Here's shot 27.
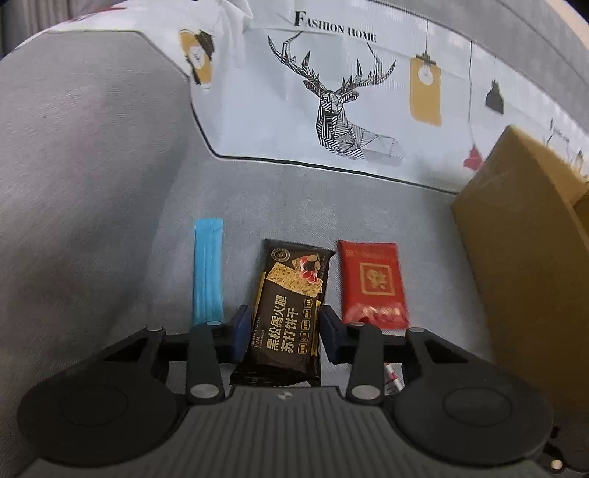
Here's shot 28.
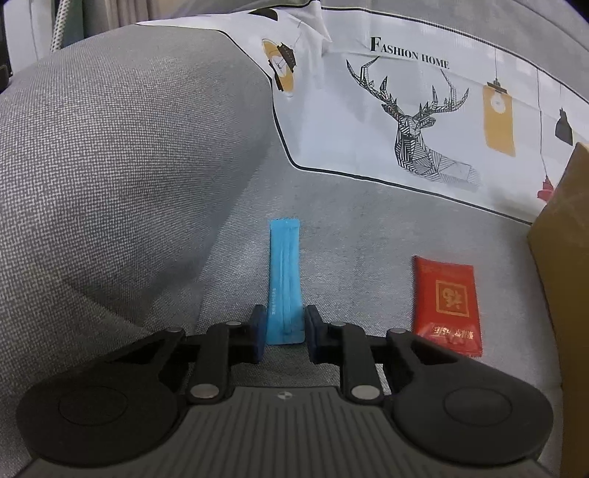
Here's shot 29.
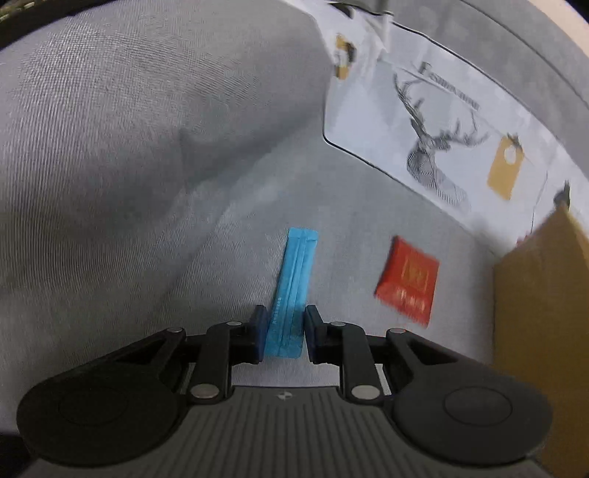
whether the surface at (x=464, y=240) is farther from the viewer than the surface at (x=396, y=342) yes
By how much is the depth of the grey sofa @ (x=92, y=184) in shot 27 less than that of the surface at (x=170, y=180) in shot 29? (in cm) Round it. 3
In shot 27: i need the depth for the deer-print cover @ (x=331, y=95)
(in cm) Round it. 33
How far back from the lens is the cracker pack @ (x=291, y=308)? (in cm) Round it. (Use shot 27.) 15
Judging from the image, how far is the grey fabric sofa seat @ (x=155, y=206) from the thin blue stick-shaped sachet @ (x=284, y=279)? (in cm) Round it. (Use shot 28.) 10
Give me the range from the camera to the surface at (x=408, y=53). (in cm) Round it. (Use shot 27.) 32
